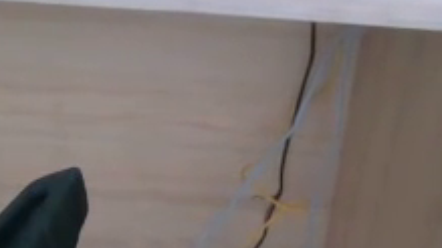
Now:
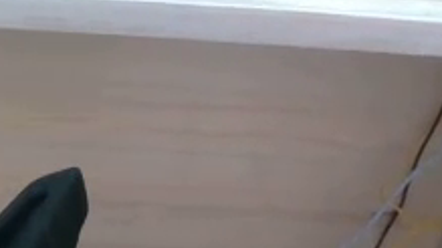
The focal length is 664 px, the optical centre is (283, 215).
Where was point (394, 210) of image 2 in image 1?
[271, 195]
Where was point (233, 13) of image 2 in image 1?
out of view
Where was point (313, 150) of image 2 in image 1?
[179, 132]
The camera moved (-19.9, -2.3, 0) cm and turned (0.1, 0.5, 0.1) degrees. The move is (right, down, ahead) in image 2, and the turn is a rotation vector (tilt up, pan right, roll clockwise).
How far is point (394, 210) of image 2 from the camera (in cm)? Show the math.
Same point in image 1: (271, 195)
Lens distortion: small
Without the rotation = (271, 195) rotated by (-0.1, -0.5, -0.1) degrees = (265, 196)
Parallax in x = 265 - 394 = -129 px
Pixels from centre = 265 - 283 = -18 px
Depth = (focal length × move right - pixels from centre × move ahead) / parallax = (664 × (-19.9) - (-18) × 0) / (-129) = (-13213.6 - 0) / (-129) = -13213.6 / (-129) = 102.4 cm
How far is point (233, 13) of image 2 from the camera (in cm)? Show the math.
Same point in image 1: out of view, so can't triangulate
Depth ≈ 28.4 cm
